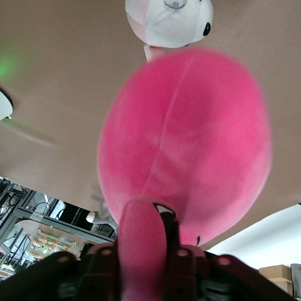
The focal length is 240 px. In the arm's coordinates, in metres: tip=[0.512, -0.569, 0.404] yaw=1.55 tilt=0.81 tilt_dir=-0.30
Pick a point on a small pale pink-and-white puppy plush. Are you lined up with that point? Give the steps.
Small pale pink-and-white puppy plush: pixel (170, 18)
Spot straight below the gripper: (220, 18)
Offset right in the picture ~ -0.049 m
Offset up in the picture ~ 0.051 m
Picture right, in the arm's axes = (cos(yaw), sin(yaw)) = (cos(1.55), sin(1.55)) = (0.021, 1.000)
Picture up, in the arm's axes = (-sin(yaw), cos(yaw)) = (-1.000, 0.021)
Move = offset right * picture right + offset up * picture up = -0.049 * (0.021, 1.000) + 0.051 * (-1.000, 0.021) = (-0.052, -0.048) m
Target = tip + move = (0.512, -0.569) + (-0.052, -0.048) = (0.460, -0.617) m
Distance to move = sqrt((-0.052)**2 + (-0.048)**2) = 0.071 m
Lined up (within 0.02 m)? 0.071 >= 0.02, so no
